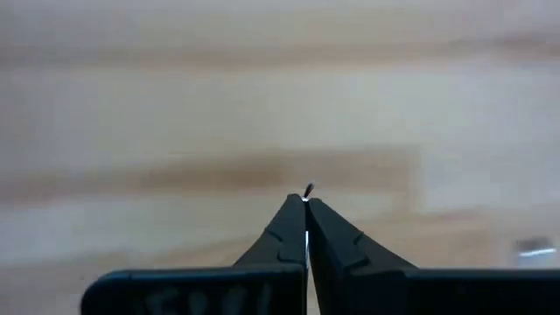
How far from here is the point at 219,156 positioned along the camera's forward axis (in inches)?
5.93

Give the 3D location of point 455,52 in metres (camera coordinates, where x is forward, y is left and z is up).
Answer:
(0.166, -0.102, 0.064)

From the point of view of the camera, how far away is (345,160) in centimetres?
15.9

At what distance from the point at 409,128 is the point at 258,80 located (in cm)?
9.1

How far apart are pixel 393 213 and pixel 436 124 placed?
0.190 ft

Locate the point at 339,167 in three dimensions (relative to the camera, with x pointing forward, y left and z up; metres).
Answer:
(0.159, -0.032, -0.004)

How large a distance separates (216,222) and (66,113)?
9.3 cm

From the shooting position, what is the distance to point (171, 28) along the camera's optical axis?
14.6 centimetres

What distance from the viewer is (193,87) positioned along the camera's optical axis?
148 millimetres

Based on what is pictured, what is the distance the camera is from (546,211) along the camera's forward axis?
0.177 meters

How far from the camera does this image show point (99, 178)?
5.65 inches

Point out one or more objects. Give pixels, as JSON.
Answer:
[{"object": "stick", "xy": [308, 189]}]

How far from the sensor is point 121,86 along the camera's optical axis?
144 millimetres

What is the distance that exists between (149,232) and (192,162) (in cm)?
4.3

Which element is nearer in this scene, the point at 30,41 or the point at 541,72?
the point at 30,41

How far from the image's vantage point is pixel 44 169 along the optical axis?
0.140 meters
